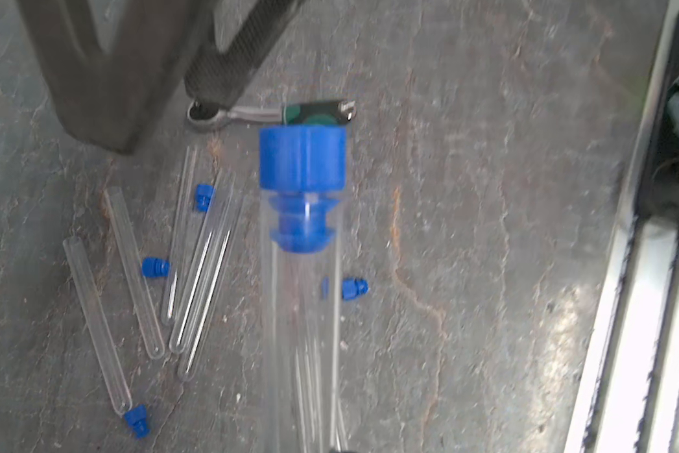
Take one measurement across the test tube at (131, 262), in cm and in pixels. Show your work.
Actual span ≈ 15.5 cm
Opposite edges: (111, 187), (158, 358)
Apparent span = √((158 − 111)² + (358 − 187)²) = 177 px
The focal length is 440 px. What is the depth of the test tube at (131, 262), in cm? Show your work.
Distance = focal length × actual span / apparent span = 440 × 15.5 / 177 = 38.5 cm
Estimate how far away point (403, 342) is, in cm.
32.4
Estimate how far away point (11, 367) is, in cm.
36.4
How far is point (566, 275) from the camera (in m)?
0.323
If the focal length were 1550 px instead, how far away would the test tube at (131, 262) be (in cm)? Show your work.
Distance = focal length × actual span / apparent span = 1550 × 15.5 / 177 = 135.7 cm
